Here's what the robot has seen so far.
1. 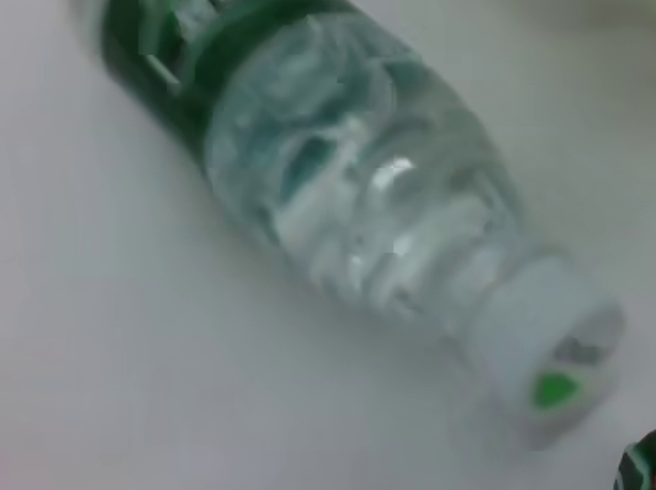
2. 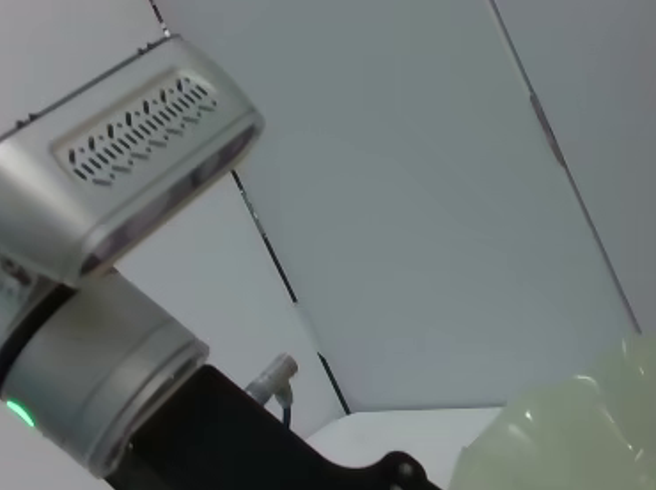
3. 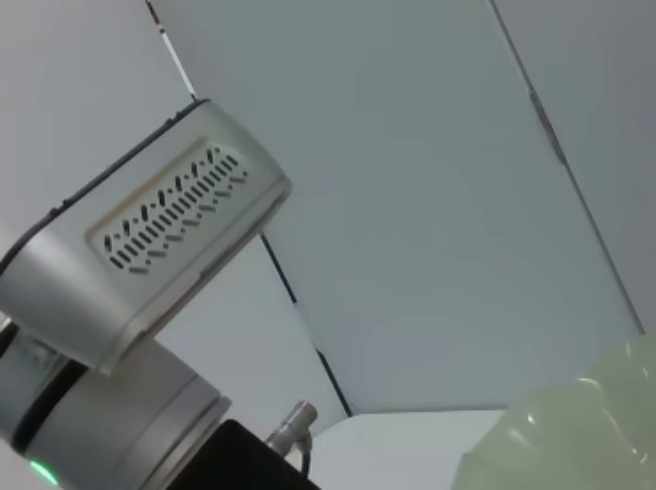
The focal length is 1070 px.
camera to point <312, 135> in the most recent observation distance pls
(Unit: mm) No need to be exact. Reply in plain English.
It's 816 mm away.
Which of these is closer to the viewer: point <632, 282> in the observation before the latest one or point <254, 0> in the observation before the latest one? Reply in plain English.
Point <632, 282> in the observation before the latest one, by the look of it.
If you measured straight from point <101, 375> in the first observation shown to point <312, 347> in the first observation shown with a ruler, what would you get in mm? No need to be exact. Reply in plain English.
Estimated: 53 mm.
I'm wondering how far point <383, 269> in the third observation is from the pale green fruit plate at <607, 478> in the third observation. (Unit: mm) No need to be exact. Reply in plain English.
Straight line: 306 mm.
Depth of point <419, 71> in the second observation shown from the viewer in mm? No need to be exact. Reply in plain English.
694 mm, roughly.
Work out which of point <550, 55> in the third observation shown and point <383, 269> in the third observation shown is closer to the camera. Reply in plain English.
Looks like point <550, 55> in the third observation shown.
